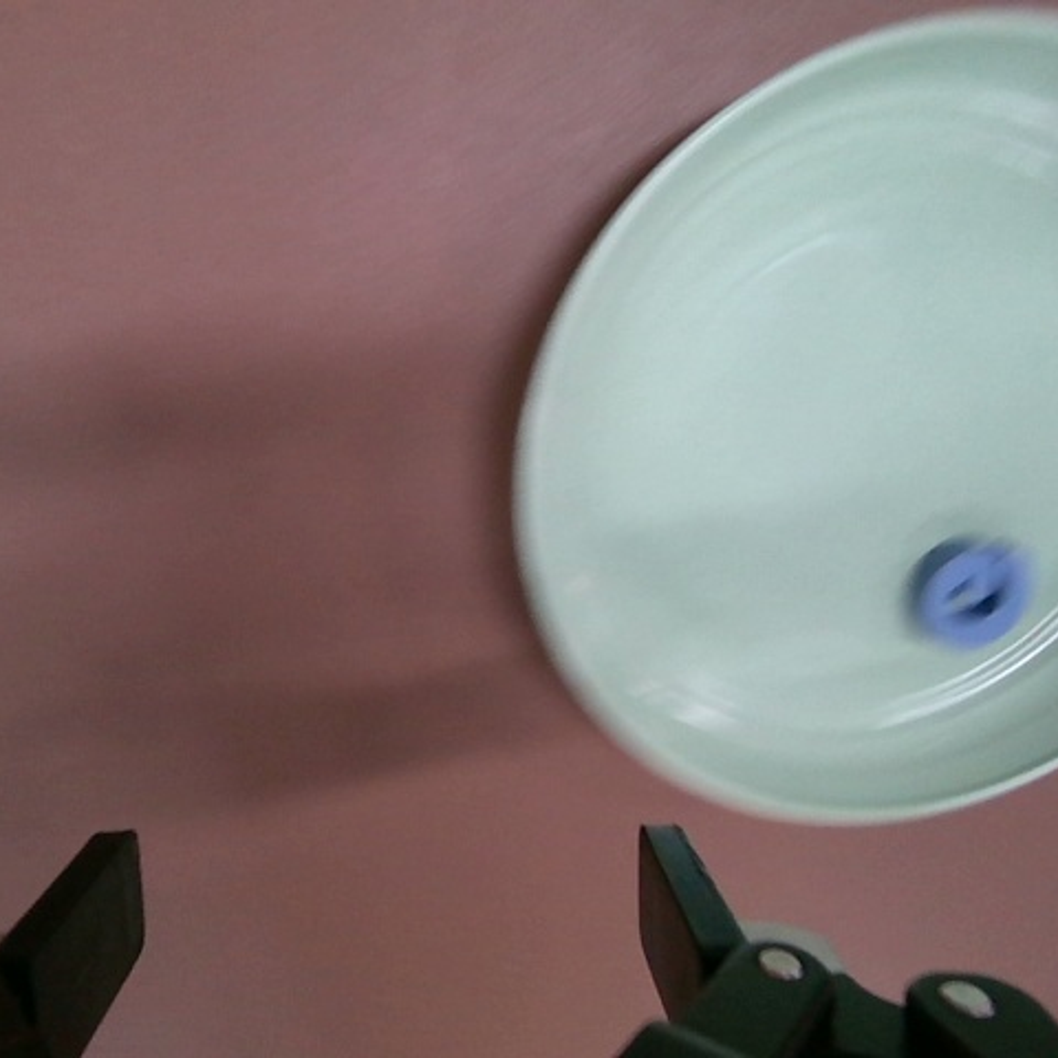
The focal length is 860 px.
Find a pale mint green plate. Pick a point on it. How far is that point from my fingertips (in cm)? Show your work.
Where the fingertips would meet: at (389, 843), depth ≈ 16.4 cm
Pale mint green plate: at (845, 347), depth ≈ 21.9 cm
Ahead = object depth - fingertip depth = 21.9 - 16.4 = 5.5 cm
Right of the fingertips ≈ 11.4 cm
Down from the fingertips ≈ -10.8 cm
Straight-line distance = sqrt(ahead^2 + right^2 + down^2) = sqrt(5.5^2 + 11.4^2 + (-10.8)^2) = 16.6 cm
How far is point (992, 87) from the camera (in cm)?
19.3
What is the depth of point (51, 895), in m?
0.124
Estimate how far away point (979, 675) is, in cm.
24.1
